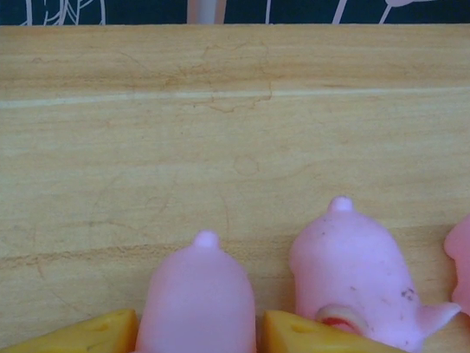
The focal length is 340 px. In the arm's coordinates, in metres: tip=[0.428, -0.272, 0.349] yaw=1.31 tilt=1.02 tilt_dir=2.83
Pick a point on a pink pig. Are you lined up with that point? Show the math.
Pink pig: at (196, 295)
Where the gripper would land if lowered straight down: (199, 326)
Offset right in the picture ≈ -0.003 m
Offset up in the picture ≈ 0.002 m
Picture right, in the arm's axes = (cos(yaw), sin(yaw)) = (cos(1.31), sin(1.31)) = (0.258, 0.966)
Picture up, in the arm's axes = (-sin(yaw), cos(yaw)) = (-0.966, 0.258)
Move = offset right × picture right + offset up × picture up = -0.003 × (0.258, 0.966) + 0.002 × (-0.966, 0.258) = (-0.003, -0.002) m
Goal = tip + move = (0.428, -0.272) + (-0.003, -0.002) = (0.425, -0.274) m
Length of the move = √((-0.003)² + (-0.002)²) = 0.004 m
Lined up (within 0.02 m)? 0.004 < 0.02, so yes
